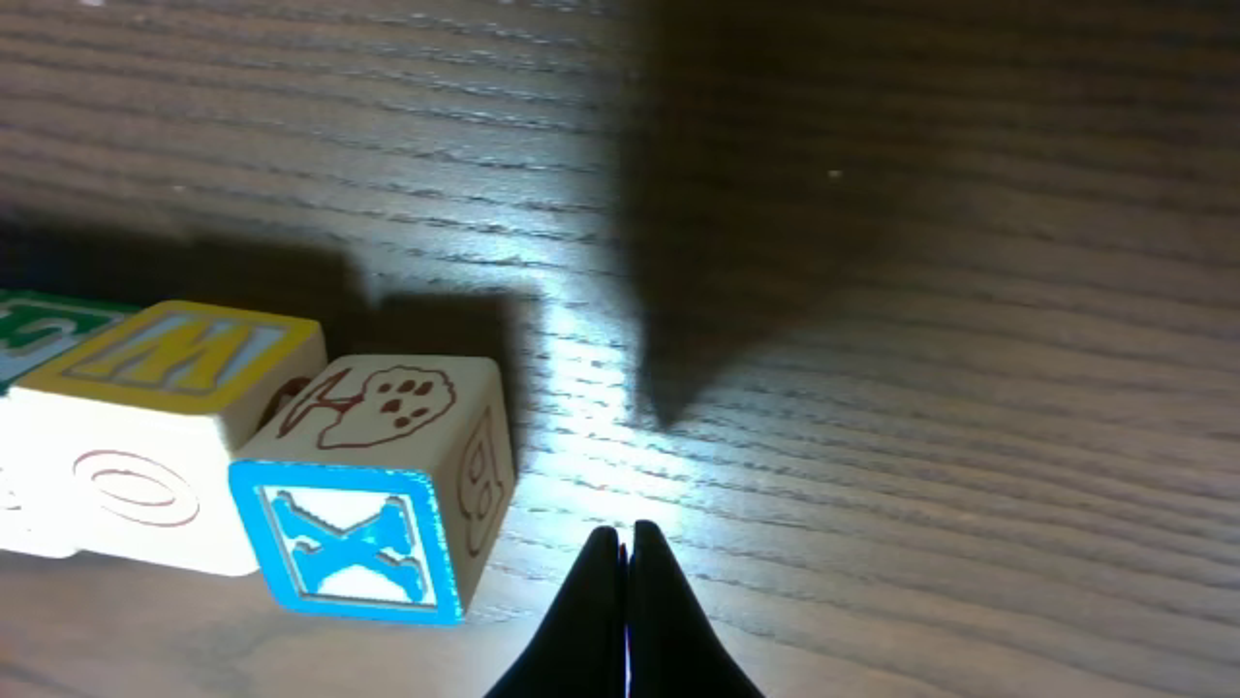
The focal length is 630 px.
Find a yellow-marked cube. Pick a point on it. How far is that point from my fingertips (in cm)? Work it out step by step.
Where the fingertips would meet: at (613, 577), depth ≈ 9.5 cm
Yellow-marked cube: at (140, 410), depth ≈ 8.4 cm
Ahead = object depth - fingertip depth = 8.4 - 9.5 = -1.1 cm
Right of the fingertips ≈ -6.4 cm
Down from the fingertips ≈ -2.6 cm
Distance = √(ahead² + right² + down²) = √((-1.1)² + (-6.4)² + (-2.6)²) = 7.0 cm
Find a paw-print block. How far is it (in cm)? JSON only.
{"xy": [372, 477], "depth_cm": 8.3}
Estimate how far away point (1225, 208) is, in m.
0.08
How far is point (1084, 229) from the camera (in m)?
0.09
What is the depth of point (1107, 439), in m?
0.10
